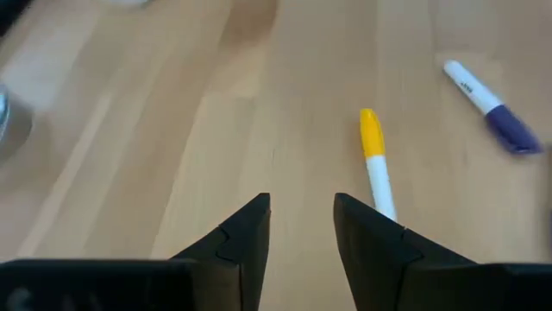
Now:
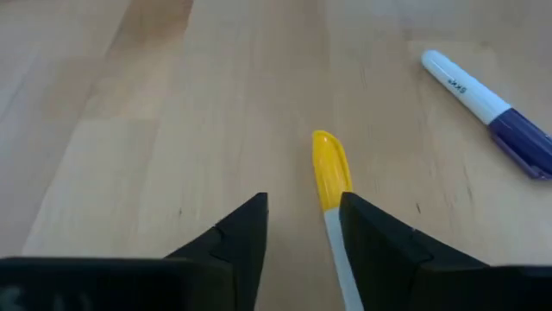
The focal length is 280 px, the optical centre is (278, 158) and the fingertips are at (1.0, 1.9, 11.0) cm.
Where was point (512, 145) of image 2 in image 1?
[500, 130]
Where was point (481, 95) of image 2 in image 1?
[482, 94]
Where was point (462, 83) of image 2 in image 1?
[470, 85]
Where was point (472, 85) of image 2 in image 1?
[477, 86]
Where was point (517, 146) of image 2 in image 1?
[503, 130]
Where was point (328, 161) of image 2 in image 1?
[371, 130]
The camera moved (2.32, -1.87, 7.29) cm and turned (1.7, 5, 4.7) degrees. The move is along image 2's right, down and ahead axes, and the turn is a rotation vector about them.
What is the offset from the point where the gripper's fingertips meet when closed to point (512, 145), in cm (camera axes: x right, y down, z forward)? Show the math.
Match in image 1: (500, 130)
Lens distortion: small
Without the rotation = (500, 130) rotated by (-1.7, -5, -4.7) degrees = (460, 124)
Shift in x = 460 - 512 = -52 px
Pixels from centre = 460 - 278 = 182 px
Depth = (focal length · move right - pixels from centre · move ahead) / shift = (280 · 2.32 - 182 · 7.29) / (-52) = (649.6 - 1326.78) / (-52) = -677.18 / (-52) = 13.0 cm
Right of the camera ≈ 11.0 cm
Down from the camera ≈ -0.6 cm
Offset = (right, down, depth) - fingertips = (11.0, -0.6, 13.0) - (1.0, 1.9, 11.0) = (10.0, -2.5, 2.0) cm
Would the fingertips close on that exact spot? no
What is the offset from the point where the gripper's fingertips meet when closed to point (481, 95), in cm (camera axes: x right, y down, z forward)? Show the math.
Match in image 1: (482, 94)
Lens distortion: small
Without the rotation = (482, 94) rotated by (-1.7, -5, -4.7) degrees = (440, 91)
Shift in x = 440 - 481 = -41 px
Pixels from centre = 440 - 278 = 162 px
Depth = (focal length · move right - pixels from centre · move ahead) / shift = (280 · 2.32 - 162 · 7.29) / (-41) = (649.6 - 1180.98) / (-41) = -531.38 / (-41) = 13.0 cm
Right of the camera = (x - centre x) · depth / focal length = (481 - 278) · 13.0 / 280 = 9.4 cm
Down from the camera = (y - centre y) · depth / focal length = (95 - 158) · 13.0 / 280 = -2.9 cm
Offset = (right, down, depth) - fingertips = (9.4, -2.9, 13.0) - (1.0, 1.9, 11.0) = (8.4, -4.8, 2.0) cm
Would the fingertips close on that exact spot? no
